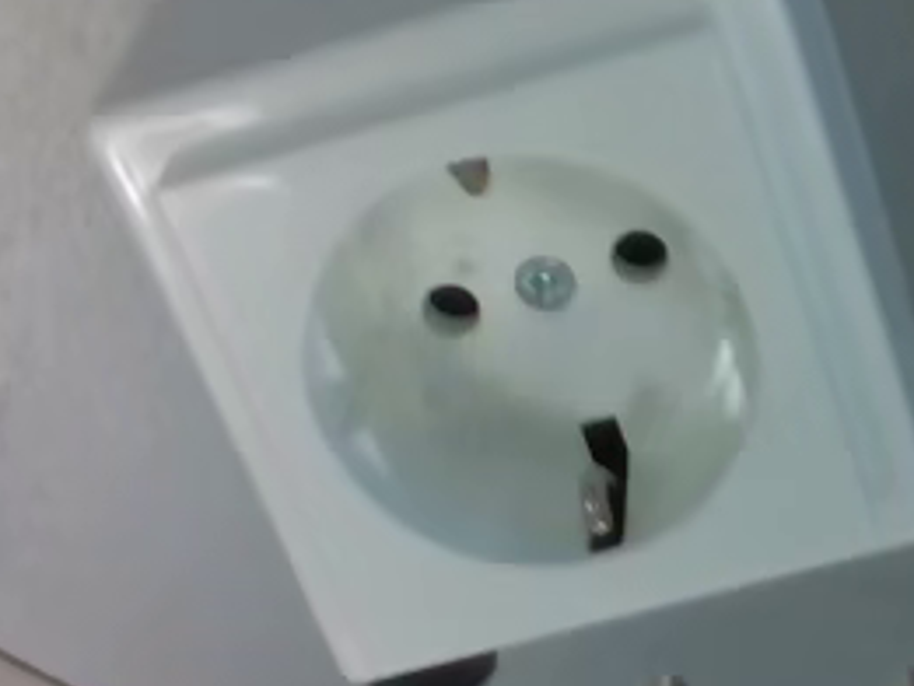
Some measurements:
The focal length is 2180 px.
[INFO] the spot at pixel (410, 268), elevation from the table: 3.4 cm.
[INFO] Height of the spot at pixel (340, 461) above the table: 4.9 cm.
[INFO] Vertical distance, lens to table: 21.7 cm.
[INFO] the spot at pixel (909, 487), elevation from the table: 4.7 cm.
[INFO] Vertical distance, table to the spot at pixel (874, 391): 4.7 cm.
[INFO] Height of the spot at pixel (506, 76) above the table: 4.8 cm.
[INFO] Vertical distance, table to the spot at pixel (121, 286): 0.0 cm.
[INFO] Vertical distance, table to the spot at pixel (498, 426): 3.6 cm.
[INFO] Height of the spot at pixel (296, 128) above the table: 4.8 cm.
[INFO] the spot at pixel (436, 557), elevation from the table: 4.9 cm.
